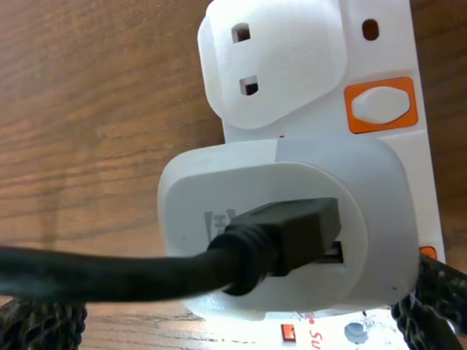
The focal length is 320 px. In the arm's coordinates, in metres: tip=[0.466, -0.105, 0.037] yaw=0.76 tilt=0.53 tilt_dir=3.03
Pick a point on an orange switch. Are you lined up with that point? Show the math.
Orange switch: at (380, 105)
Going straight down, the gripper lands at: (221, 289)
Offset right in the image ≈ 0.044 m
Offset up in the image ≈ 0.056 m
Image right, in the arm's axes = (cos(yaw), sin(yaw)) = (cos(0.76), sin(0.76)) = (0.725, 0.689)
Image up, in the arm's axes = (-sin(yaw), cos(yaw)) = (-0.689, 0.725)
Move = offset right × image right + offset up × image up = 0.044 × (0.725, 0.689) + 0.056 × (-0.689, 0.725) = (-0.007, 0.071) m
New position = tip + move = (0.466, -0.105) + (-0.007, 0.071) = (0.459, -0.034) m
Length of the move = √((-0.007)² + 0.071²) = 0.071 m
Lined up (within 0.02 m)? 0.071 ≥ 0.02, so no
